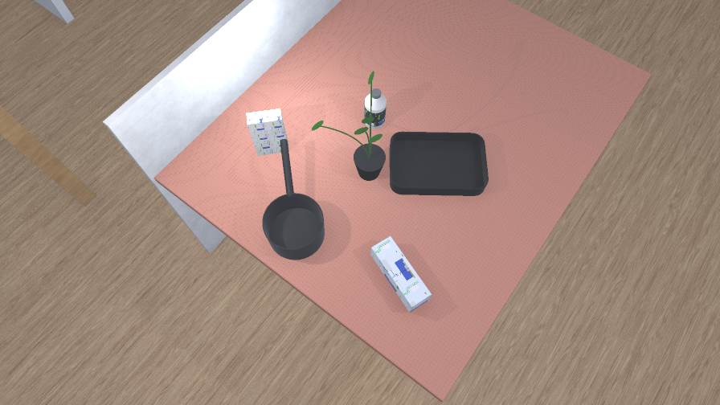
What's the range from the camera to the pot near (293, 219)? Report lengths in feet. 4.9 ft.
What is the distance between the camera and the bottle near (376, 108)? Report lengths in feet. 5.0 ft.
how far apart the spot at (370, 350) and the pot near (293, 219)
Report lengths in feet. 2.6 ft.
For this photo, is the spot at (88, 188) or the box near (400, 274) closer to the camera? The box near (400, 274).
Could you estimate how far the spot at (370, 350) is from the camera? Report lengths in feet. 6.6 ft.
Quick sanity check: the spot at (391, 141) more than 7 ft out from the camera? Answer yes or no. No.
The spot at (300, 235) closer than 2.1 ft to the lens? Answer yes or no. No.
